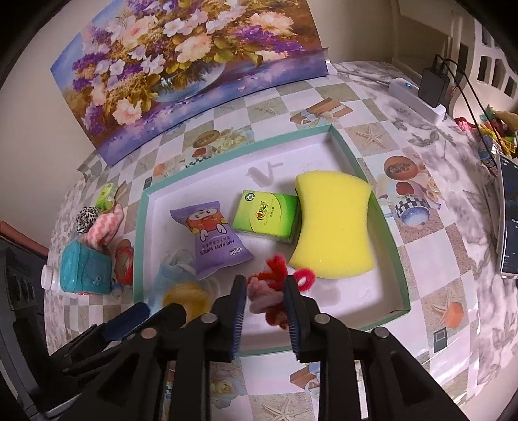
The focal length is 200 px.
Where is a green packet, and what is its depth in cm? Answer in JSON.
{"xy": [263, 214], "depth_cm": 19.9}
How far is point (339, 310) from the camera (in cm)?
16.9
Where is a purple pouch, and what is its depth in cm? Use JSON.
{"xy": [218, 247], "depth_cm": 19.8}
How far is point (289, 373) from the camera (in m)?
0.159
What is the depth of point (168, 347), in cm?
6.3
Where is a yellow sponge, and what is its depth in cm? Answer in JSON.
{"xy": [333, 246], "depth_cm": 15.8}
